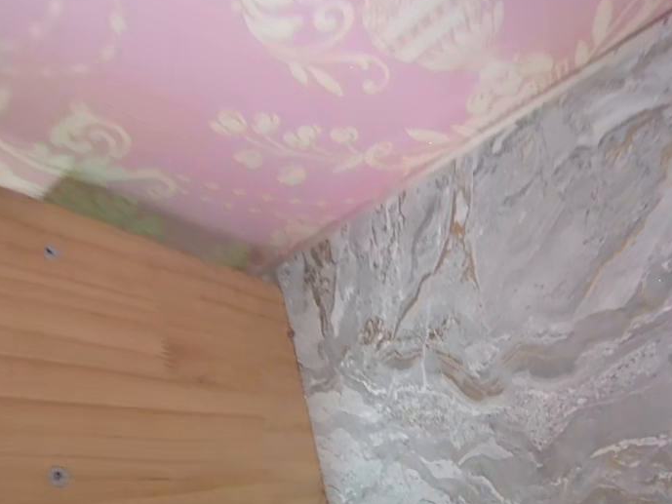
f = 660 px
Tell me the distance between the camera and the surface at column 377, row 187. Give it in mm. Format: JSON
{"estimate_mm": 524}
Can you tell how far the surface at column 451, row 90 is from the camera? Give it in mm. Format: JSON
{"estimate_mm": 453}
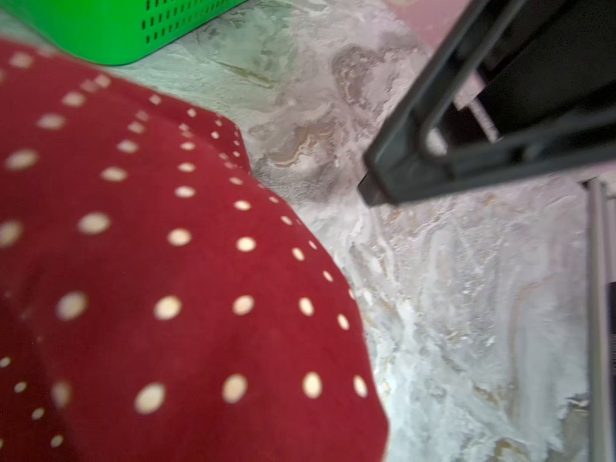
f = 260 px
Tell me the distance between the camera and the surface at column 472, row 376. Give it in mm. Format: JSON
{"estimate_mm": 193}
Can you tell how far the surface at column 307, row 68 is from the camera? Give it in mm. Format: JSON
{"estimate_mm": 271}
